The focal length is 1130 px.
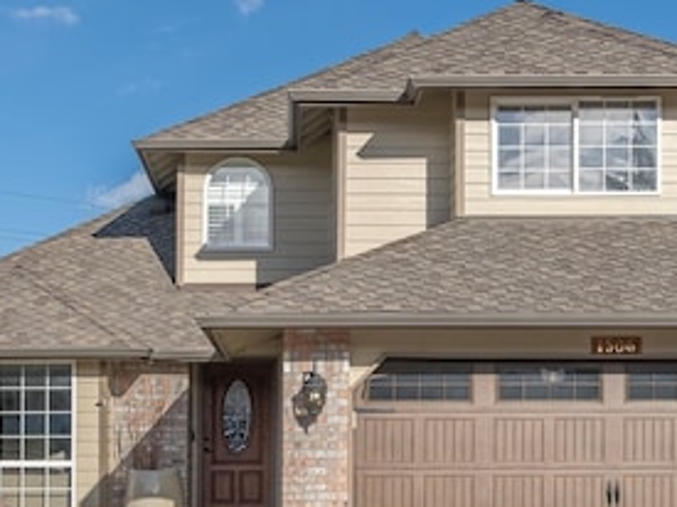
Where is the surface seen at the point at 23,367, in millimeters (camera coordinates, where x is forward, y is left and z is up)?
(14253, 3793, -1410)

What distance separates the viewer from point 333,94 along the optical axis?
13.8 m

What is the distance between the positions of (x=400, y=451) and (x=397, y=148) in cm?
423

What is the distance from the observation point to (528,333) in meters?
11.5

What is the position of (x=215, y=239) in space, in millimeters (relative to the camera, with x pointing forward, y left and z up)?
(16540, 1728, 179)

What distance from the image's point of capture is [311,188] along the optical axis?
53.7ft

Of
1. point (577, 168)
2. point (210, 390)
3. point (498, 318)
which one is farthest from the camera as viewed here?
point (210, 390)

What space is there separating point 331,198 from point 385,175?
7.43ft

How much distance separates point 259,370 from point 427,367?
4660 mm

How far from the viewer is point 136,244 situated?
18071 mm

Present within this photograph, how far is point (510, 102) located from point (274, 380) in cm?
511

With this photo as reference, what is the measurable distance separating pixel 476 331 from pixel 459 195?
2570mm

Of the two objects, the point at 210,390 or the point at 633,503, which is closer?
the point at 633,503

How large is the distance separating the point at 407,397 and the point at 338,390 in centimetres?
78

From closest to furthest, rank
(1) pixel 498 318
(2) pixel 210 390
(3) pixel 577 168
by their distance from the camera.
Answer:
(1) pixel 498 318
(3) pixel 577 168
(2) pixel 210 390

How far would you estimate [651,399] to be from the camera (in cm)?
1151

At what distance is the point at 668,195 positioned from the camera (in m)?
13.4

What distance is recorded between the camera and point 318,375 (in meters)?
11.4

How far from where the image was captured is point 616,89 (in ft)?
43.5

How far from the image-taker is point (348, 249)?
1412 centimetres

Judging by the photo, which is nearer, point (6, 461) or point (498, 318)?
point (498, 318)

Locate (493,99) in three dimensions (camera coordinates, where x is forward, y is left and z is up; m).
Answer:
(13.55, -1.86, 1.84)

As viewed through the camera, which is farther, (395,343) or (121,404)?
(121,404)
